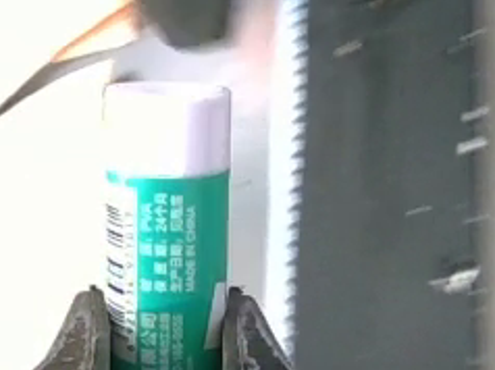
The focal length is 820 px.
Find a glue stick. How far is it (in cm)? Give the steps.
Position in the image: (169, 131)
Edge pixels: (111, 320), (221, 320)
Apparent size = 221 - 111 = 110 px
True size ≈ 1.7 cm
Depth = focal length · true size / apparent size = 820 · 1.7 / 110 = 12.7 cm
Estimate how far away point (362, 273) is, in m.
0.45
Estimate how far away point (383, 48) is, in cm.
46.7
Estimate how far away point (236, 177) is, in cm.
52.3
